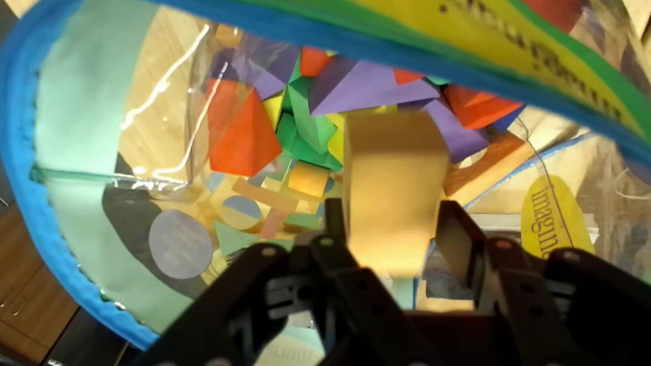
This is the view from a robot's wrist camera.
- From this vantage point, how far off is the spot at pixel [323, 245]?
- approximately 12.2 cm
- Check which of the spot at pixel [406, 125] and the spot at pixel [15, 279] is farther from the camera.
- the spot at pixel [15, 279]
- What's the camera's distance to the yellow block at pixel [394, 177]?
- approximately 13.7 cm
- the depth at the spot at pixel [471, 102]?
- approximately 27.3 cm
- How far away does the spot at pixel [527, 30] sit from the point where this was shot?
- approximately 8.2 cm
